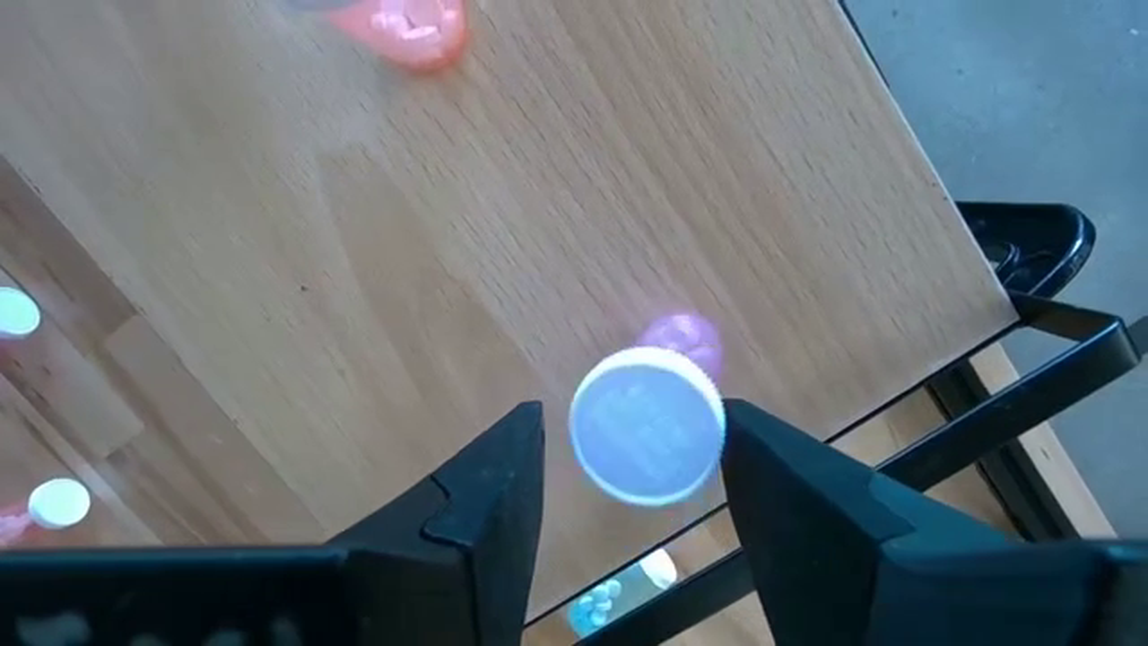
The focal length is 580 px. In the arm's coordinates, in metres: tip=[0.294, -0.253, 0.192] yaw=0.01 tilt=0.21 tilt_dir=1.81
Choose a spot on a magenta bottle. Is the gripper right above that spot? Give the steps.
Magenta bottle: at (650, 426)
Where the gripper would land: (642, 422)
Gap right in the picture ≈ 0.001 m
Gap up in the picture ≈ 0.005 m
Picture right, in the arm's axes = (cos(yaw), sin(yaw)) = (cos(0.01), sin(0.01)) = (1.000, 0.010)
Picture up, in the arm's axes = (-sin(yaw), cos(yaw)) = (-0.010, 1.000)
Move = gap right × picture right + gap up × picture up = 0.001 × (1.000, 0.010) + 0.005 × (-0.010, 1.000) = (0.001, 0.005) m
New position = tip + move = (0.294, -0.253) + (0.001, 0.005) = (0.295, -0.248) m
Length of the move = √(0.001² + 0.005²) = 0.005 m
Lined up (within 0.02 m)? 0.005 < 0.02, so yes
